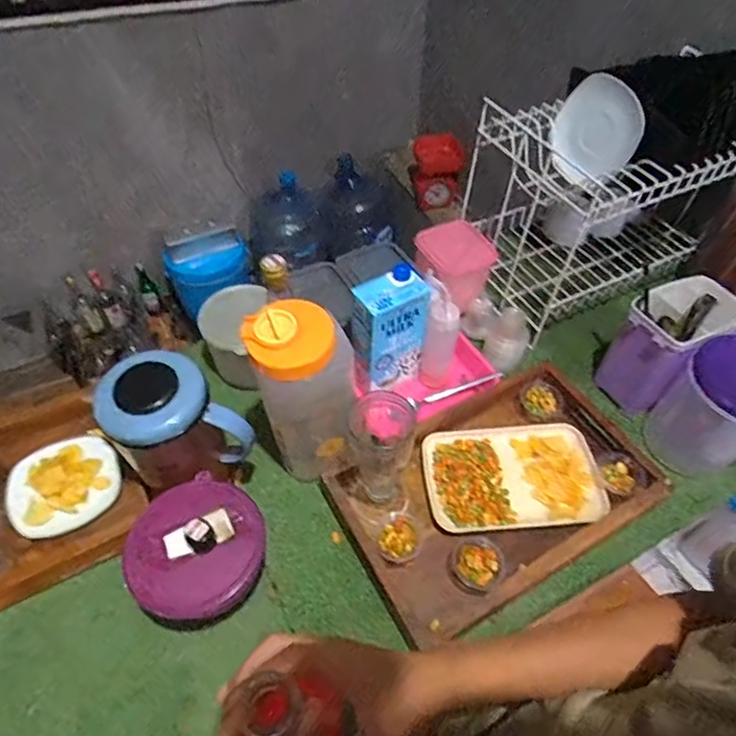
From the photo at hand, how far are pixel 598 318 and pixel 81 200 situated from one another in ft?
5.304

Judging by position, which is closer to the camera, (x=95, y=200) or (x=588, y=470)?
(x=588, y=470)

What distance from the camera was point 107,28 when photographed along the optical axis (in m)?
1.418

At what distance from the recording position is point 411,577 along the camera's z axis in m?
0.644

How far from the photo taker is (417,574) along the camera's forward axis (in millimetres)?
646

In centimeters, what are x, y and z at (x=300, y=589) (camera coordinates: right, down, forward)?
(-8.5, 27.9, 65.5)

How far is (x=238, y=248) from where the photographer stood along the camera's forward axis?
1.709m

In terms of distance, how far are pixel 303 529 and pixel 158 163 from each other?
1.494 m

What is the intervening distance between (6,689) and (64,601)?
99mm

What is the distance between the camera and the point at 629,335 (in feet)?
2.410

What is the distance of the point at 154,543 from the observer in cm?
57.5

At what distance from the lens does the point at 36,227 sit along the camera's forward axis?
5.529ft

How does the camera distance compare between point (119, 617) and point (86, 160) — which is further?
point (86, 160)

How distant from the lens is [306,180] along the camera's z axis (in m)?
2.004

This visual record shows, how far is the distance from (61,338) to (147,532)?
150.5cm

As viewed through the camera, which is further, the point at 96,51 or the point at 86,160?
the point at 86,160

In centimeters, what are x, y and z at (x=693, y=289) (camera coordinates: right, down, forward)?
(46.6, -11.3, 74.4)

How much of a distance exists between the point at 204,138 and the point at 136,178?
10.40 inches

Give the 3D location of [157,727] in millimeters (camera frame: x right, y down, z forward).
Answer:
(-227, 388, 561)

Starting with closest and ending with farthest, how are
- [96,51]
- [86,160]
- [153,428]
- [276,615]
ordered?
[153,428], [276,615], [96,51], [86,160]

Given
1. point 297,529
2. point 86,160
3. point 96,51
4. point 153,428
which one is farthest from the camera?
point 86,160

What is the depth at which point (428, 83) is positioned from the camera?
151.8 centimetres

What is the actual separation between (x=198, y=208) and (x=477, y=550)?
64.00 inches
